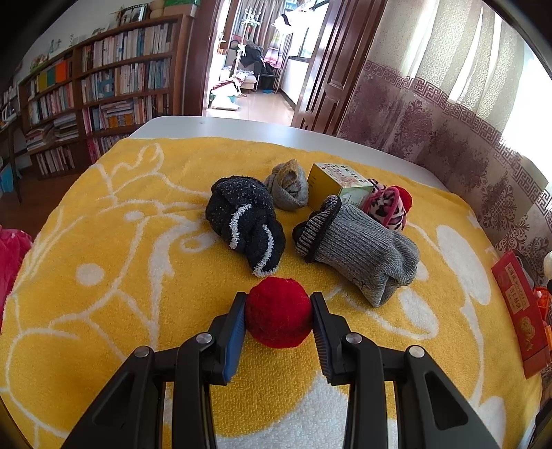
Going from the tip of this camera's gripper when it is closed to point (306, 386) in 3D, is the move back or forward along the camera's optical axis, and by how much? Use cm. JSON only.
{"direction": "back", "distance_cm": 2.7}

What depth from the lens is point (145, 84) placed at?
841mm

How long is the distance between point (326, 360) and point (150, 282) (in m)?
0.121

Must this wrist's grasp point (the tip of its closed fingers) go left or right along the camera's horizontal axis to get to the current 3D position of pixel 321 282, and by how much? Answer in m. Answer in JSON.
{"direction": "right", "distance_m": 0.032}

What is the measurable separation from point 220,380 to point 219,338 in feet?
0.060

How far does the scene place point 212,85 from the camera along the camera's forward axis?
220.9cm

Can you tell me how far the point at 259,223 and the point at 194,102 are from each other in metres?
1.518

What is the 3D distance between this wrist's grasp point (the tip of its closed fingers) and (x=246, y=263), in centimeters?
3.9

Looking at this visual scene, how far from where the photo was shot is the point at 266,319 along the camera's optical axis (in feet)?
0.329

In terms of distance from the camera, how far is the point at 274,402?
0.094 meters

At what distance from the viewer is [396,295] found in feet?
0.533

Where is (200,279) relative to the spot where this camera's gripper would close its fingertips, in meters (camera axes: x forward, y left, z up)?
(0.006, 0.053, 0.010)

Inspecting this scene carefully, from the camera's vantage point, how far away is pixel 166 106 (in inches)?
39.57

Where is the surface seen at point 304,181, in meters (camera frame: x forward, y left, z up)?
(0.185, -0.023, 0.056)

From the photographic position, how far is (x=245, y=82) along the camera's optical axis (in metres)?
3.001

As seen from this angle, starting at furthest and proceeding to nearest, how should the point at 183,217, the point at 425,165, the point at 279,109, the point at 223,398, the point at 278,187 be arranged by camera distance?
the point at 279,109 → the point at 425,165 → the point at 278,187 → the point at 183,217 → the point at 223,398

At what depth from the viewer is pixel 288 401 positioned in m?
0.096

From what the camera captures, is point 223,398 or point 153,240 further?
point 153,240

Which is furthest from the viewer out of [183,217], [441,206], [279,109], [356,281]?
[279,109]

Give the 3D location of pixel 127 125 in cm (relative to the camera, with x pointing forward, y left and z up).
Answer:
(101.2, 103.8, 80.5)

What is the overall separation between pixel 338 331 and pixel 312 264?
0.086 metres

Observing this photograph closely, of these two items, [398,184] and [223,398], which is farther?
[398,184]

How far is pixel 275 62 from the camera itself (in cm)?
286.3

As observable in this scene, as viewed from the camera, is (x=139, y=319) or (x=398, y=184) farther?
(x=398, y=184)

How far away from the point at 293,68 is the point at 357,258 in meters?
4.348

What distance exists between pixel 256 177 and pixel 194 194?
0.076 metres

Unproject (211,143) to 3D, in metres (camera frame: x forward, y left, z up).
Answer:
(0.272, 0.098, 0.145)
